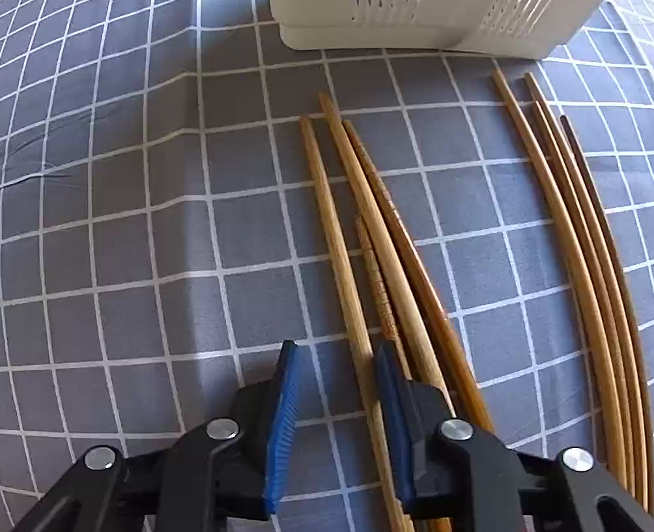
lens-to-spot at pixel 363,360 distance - 0.13 m
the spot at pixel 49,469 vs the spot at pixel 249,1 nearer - the spot at pixel 49,469
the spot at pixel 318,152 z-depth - 0.14 m
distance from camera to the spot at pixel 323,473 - 0.12 m
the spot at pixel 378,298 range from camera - 0.13 m
